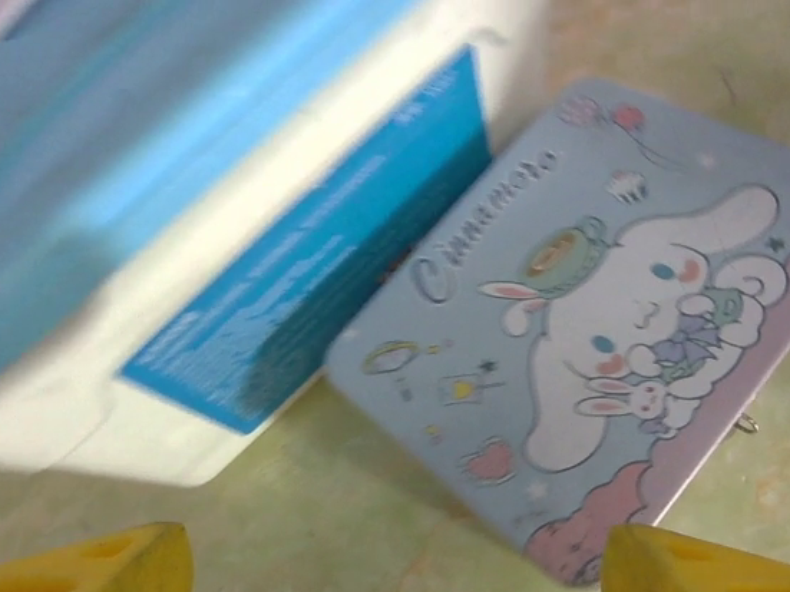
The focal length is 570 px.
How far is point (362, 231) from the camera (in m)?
0.242
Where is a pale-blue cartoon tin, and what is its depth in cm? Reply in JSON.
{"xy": [618, 313], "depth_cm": 19.7}
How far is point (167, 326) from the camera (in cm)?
19.9
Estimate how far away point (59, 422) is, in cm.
19.2
